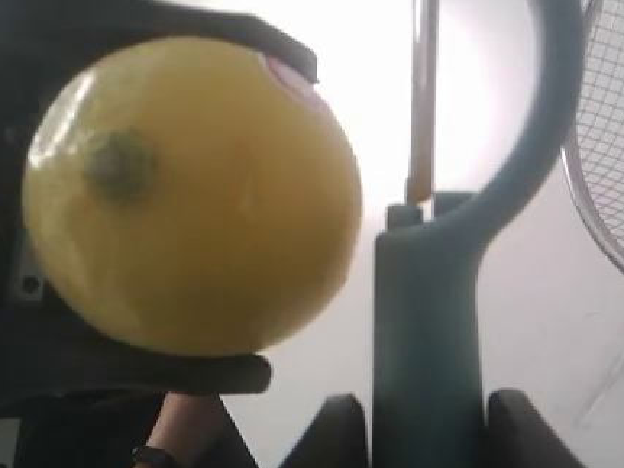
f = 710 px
**Question:** After mirroring the image left-to-right, would the peeler handle seen at (430,431) sit to the right or left of the lemon seen at (193,194)?
**Answer:** Left.

**Question:** Mirror the photo across its vertical centre line. From the lemon seen at (193,194), which way is the peeler handle seen at (430,431) now, right or left?
**Answer:** Left.

